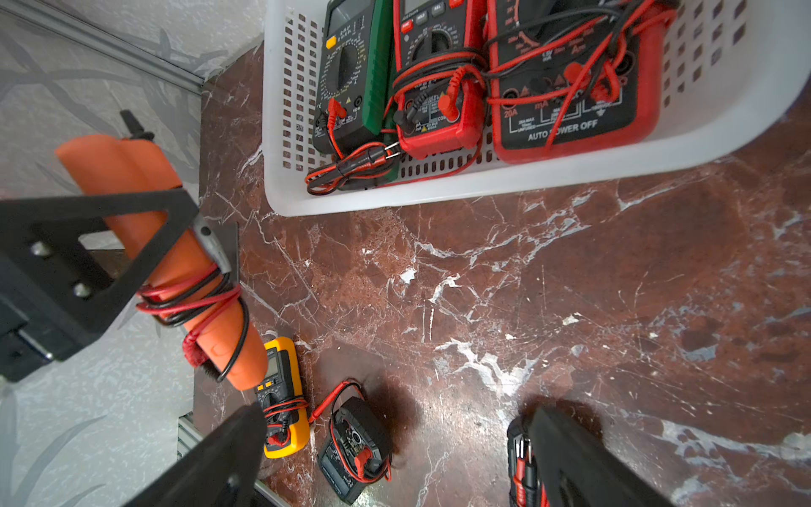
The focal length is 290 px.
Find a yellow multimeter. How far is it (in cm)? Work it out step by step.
Pixel: (280, 393)
Endpoints: (257, 401), (303, 393)
Span in the image = sqrt((303 - 257)^2 + (401 - 393)^2) = 47 px
True span ≈ 6.6 cm
Depth = focal length * true span / span in the image = 290 * 6.6 / 47 = 40.7 cm
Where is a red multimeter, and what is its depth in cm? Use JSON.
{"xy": [437, 27], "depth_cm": 23.9}
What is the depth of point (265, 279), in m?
0.477
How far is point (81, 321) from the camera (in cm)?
12.9
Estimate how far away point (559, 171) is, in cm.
14.8
